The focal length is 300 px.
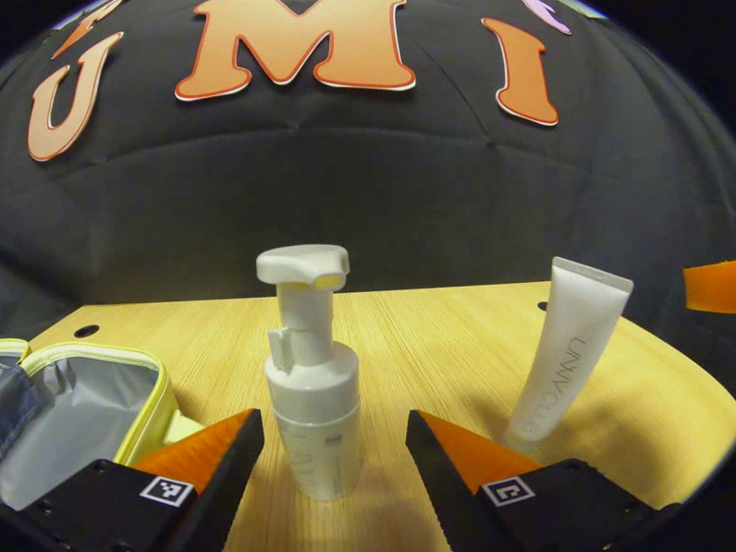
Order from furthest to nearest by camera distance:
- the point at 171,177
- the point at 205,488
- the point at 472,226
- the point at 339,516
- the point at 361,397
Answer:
the point at 472,226
the point at 171,177
the point at 361,397
the point at 339,516
the point at 205,488

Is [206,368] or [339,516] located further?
[206,368]

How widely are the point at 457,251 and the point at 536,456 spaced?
1.429 ft

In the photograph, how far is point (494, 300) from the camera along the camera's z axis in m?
0.531

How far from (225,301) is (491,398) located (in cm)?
47.0

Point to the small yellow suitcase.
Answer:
[59, 411]

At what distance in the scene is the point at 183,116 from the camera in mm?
344

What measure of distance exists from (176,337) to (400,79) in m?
0.586

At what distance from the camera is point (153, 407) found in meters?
0.148

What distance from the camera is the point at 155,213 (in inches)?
16.10

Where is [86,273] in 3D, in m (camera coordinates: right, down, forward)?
(-0.587, -0.024, 0.413)

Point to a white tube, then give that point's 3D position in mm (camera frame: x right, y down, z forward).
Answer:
[569,357], at (133, 55, 153)

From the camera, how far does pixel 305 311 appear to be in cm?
10.7

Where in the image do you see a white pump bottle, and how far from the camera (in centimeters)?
[312, 393], 11.0 centimeters

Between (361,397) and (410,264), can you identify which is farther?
(410,264)

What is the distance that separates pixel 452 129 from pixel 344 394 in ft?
1.634

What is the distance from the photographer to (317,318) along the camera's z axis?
0.361 feet

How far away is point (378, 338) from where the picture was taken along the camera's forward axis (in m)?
0.397

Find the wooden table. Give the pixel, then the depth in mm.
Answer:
(410, 337), 401 mm

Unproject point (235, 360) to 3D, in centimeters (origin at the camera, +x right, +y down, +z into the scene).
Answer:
(-16.8, 12.1, 33.5)

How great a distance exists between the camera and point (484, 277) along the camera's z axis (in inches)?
23.43
